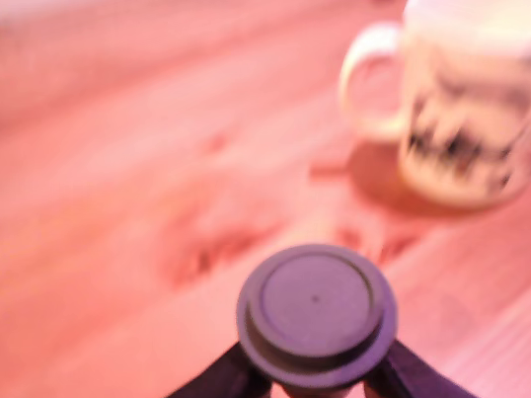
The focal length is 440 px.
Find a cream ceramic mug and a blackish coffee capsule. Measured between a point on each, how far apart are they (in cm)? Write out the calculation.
Cream ceramic mug: at (494, 63), depth ≈ 17.1 cm
Blackish coffee capsule: at (317, 310), depth ≈ 9.1 cm
Offset across the image ≈ 10.7 cm
Depth offset = 17.1 - 9.1 = 8.0 cm
Straight-line distance = √(offset across the image² + depth offset²) = √(10.7² + 8.0²) = 13.4 cm
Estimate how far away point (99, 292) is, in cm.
19.9
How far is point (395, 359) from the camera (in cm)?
9.8
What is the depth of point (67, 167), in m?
0.27
